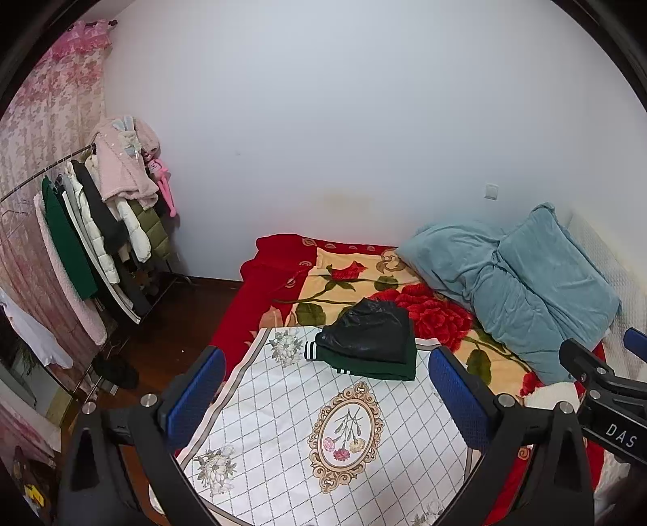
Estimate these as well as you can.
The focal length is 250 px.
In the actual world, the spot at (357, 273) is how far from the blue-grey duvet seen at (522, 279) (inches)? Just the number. 30.6
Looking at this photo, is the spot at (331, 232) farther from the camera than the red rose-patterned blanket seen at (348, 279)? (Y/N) Y.
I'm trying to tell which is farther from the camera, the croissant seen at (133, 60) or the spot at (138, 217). Croissant not found.
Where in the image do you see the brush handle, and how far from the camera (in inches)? No brush handle in this image.
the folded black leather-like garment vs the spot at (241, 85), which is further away spot at (241, 85)
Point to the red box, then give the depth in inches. Not in frame.
